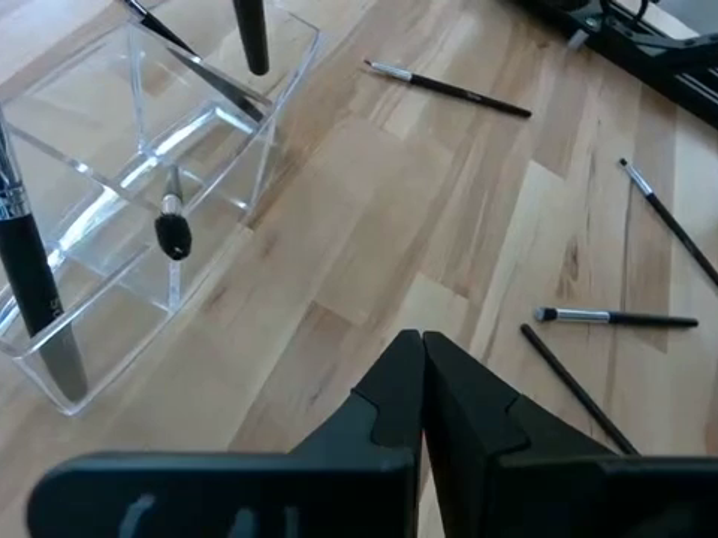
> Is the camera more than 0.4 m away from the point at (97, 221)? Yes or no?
no
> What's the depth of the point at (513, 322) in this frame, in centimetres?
Maybe 28.2 cm.
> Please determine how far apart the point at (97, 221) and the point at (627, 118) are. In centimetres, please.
roughly 42.9 cm
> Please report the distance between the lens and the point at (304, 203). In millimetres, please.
I'd estimate 276 mm.
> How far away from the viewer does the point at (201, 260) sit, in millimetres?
242 mm.
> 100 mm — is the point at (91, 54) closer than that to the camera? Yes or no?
no
